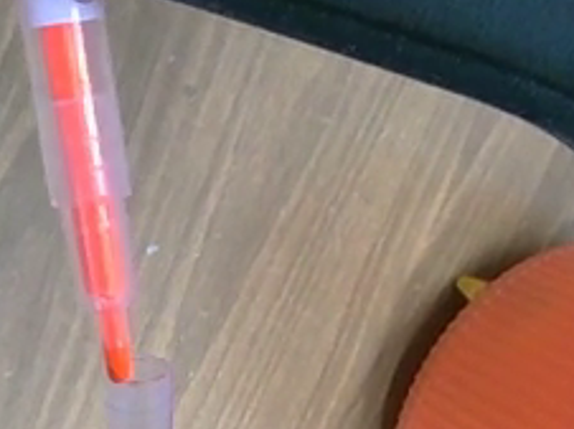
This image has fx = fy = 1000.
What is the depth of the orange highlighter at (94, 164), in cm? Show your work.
Actual span ≈ 1.0 cm
Opposite edges: (46, 172), (124, 160)
Span in pixels = √((124 - 46)² + (172 - 160)²) = 79 px
Distance = focal length · actual span / span in pixels = 1000 · 1.0 / 79 = 12.7 cm
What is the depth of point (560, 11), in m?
0.097
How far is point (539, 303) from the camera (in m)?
0.324
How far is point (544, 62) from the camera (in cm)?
9.8
